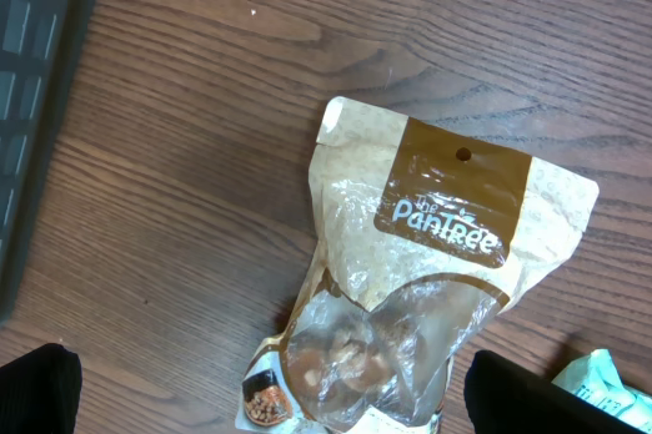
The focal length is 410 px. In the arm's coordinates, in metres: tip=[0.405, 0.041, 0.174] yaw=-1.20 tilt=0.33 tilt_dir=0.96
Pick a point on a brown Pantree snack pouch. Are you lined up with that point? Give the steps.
Brown Pantree snack pouch: pixel (451, 217)
Where the gripper would land: (316, 236)
Offset right in the picture ≈ 0.072 m
Offset up in the picture ≈ 0.018 m
Picture right, in the arm's axes = (cos(yaw), sin(yaw)) = (cos(-1.20), sin(-1.20)) = (0.362, -0.932)
Picture up, in the arm's axes = (-sin(yaw), cos(yaw)) = (0.932, 0.362)
Move = offset right × picture right + offset up × picture up = 0.072 × (0.362, -0.932) + 0.018 × (0.932, 0.362) = (0.043, -0.061) m
Target = tip + move = (0.405, 0.041) + (0.043, -0.061) = (0.448, -0.020) m
Distance to move = √(0.043² + (-0.061)²) = 0.075 m
Lined up (within 0.02 m)? 0.075 ≥ 0.02, so no
